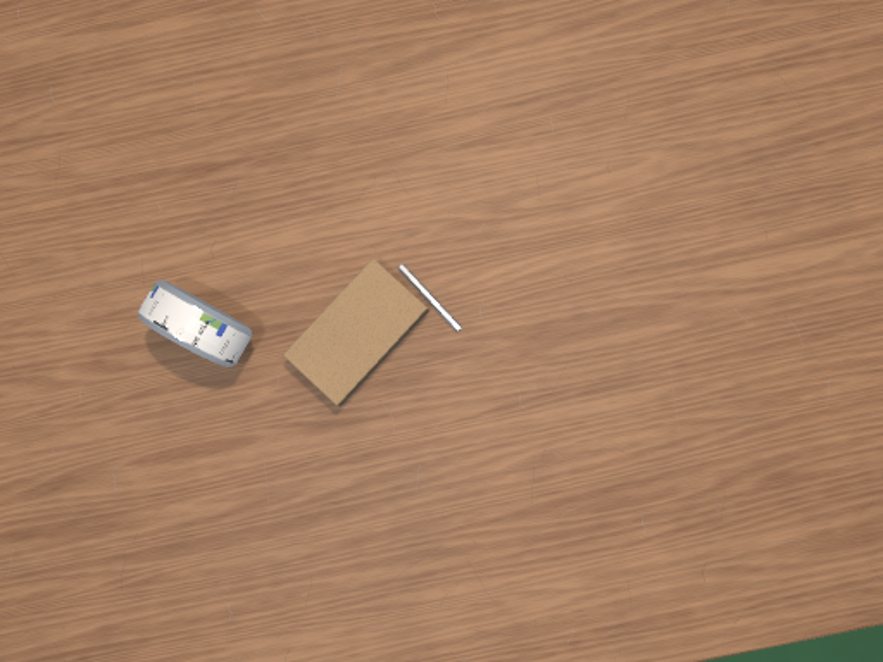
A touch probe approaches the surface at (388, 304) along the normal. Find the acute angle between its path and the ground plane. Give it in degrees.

90

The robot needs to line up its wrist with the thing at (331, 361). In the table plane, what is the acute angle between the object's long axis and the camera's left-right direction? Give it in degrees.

47

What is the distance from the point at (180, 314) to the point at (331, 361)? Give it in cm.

12

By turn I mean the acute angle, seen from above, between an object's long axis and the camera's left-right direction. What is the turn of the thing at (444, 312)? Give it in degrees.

48

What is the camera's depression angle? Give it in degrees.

84

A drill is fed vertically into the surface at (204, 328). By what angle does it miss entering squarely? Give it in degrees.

28

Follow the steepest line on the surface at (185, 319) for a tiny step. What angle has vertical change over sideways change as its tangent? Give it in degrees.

7

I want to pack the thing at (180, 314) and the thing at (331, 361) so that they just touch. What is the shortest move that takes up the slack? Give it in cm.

3

